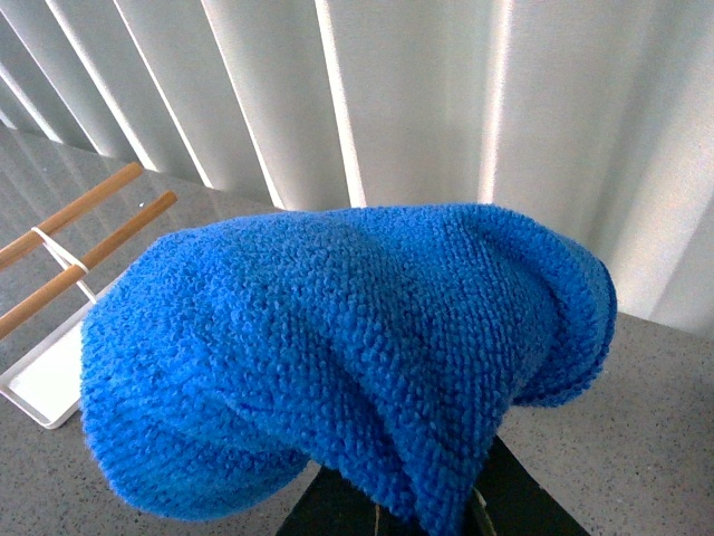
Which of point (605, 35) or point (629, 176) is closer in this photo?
point (605, 35)

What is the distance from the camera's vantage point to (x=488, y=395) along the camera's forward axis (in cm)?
6.9

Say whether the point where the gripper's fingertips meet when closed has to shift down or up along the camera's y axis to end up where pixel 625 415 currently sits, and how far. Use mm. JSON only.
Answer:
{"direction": "down", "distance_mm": 94}

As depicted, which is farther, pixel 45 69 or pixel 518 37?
pixel 45 69

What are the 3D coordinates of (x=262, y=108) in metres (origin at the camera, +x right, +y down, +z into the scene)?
(-0.113, -0.196, 0.528)

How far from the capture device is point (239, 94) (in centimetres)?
52.2

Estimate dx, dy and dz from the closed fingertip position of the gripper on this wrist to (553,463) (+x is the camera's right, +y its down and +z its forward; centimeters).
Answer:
(14.5, 12.6, 24.2)

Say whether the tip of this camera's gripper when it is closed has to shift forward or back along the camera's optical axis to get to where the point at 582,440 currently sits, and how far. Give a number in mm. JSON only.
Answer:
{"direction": "forward", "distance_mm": 251}

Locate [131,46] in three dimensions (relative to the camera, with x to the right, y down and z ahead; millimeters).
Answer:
(-291, -292, 566)

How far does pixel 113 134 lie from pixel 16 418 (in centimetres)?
49.3

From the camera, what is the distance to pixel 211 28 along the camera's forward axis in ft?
1.57

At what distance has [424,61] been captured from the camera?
0.40m

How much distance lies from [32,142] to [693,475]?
1.13 meters

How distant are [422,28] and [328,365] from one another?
38.4 cm

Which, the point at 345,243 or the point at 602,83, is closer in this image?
the point at 345,243

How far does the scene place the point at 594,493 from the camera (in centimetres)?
32.4

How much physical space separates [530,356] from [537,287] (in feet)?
0.05

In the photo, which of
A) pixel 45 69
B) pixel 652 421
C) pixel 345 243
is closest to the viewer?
pixel 345 243

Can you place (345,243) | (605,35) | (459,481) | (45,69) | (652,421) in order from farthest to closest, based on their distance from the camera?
(45,69) > (652,421) > (605,35) > (345,243) > (459,481)

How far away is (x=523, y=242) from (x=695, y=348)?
0.41 metres

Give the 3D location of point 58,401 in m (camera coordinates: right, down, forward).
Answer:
(-0.288, 0.124, 0.424)

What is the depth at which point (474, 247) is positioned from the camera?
0.09 meters

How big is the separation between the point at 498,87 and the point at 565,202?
138 millimetres

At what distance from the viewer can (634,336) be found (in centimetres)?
41.1

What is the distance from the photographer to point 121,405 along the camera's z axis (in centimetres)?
7.5

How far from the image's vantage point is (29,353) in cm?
45.8

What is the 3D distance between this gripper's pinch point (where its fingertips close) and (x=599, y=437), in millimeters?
330
